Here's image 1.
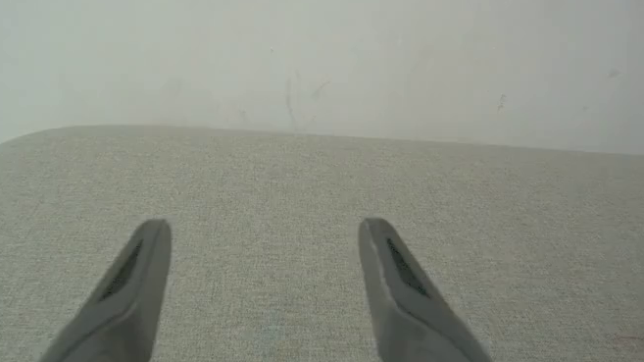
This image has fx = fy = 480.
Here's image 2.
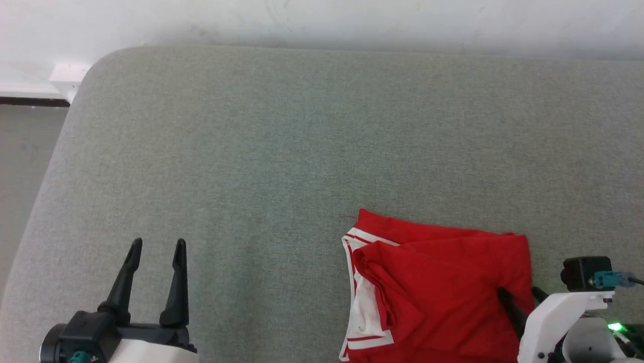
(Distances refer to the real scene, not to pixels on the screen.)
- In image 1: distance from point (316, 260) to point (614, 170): 280mm
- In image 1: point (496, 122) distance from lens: 638mm
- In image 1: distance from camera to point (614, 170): 417mm
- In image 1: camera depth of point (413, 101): 617mm
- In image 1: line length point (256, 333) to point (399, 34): 424mm
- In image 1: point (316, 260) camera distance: 293mm
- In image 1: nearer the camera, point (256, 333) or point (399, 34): point (256, 333)
